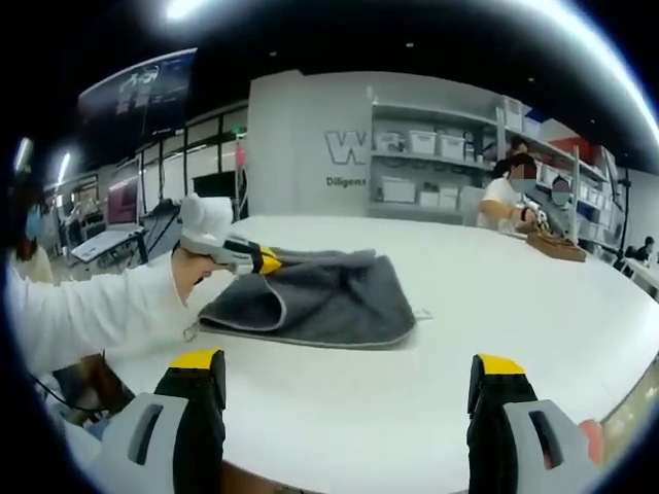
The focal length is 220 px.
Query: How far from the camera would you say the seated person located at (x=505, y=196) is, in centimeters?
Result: The camera is 115.2 centimeters from the seated person located at (x=505, y=196).
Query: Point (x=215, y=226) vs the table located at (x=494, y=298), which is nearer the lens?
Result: Point (x=215, y=226) is closest.
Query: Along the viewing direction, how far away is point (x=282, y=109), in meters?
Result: The depth is 2.358 meters.
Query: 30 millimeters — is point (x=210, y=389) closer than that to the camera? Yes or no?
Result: No
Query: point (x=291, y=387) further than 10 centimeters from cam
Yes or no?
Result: Yes
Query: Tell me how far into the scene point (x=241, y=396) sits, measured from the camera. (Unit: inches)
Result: Looks like 7.7 inches.
